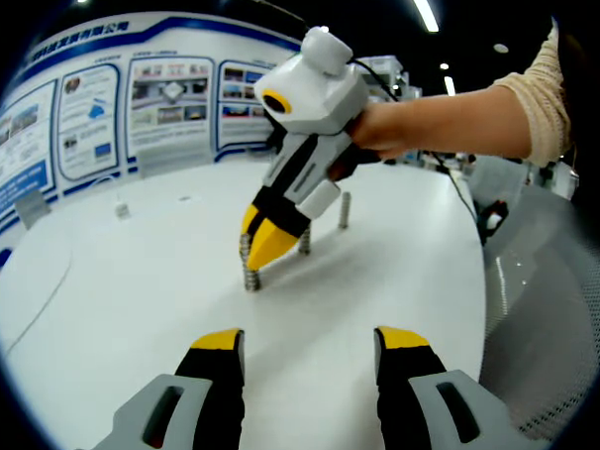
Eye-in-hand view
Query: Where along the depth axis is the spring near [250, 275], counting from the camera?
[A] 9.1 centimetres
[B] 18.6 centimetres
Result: [B] 18.6 centimetres
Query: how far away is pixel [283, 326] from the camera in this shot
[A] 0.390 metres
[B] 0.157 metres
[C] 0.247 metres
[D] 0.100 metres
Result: [B] 0.157 metres
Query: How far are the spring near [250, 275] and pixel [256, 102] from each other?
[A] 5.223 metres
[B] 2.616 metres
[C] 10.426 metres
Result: [B] 2.616 metres
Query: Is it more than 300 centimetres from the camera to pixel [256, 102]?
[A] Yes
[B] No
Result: [B] No
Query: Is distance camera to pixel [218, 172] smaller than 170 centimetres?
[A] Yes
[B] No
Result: [A] Yes
